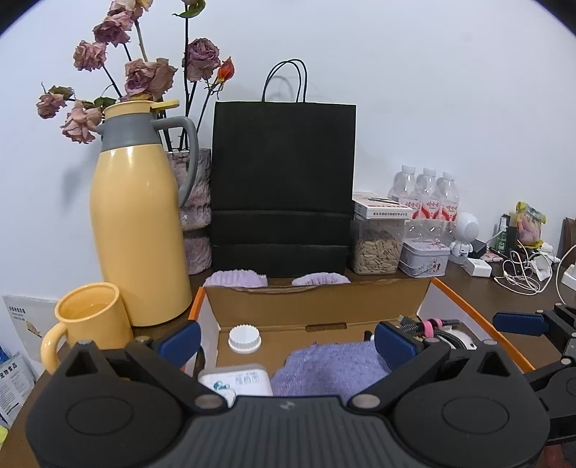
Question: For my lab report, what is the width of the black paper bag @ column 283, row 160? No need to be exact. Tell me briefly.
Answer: Maybe 0.25 metres.

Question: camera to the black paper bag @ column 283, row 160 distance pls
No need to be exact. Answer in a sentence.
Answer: The camera is 0.44 metres from the black paper bag @ column 283, row 160.

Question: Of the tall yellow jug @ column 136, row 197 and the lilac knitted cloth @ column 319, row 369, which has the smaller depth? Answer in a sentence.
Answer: Pretty sure it's the lilac knitted cloth.

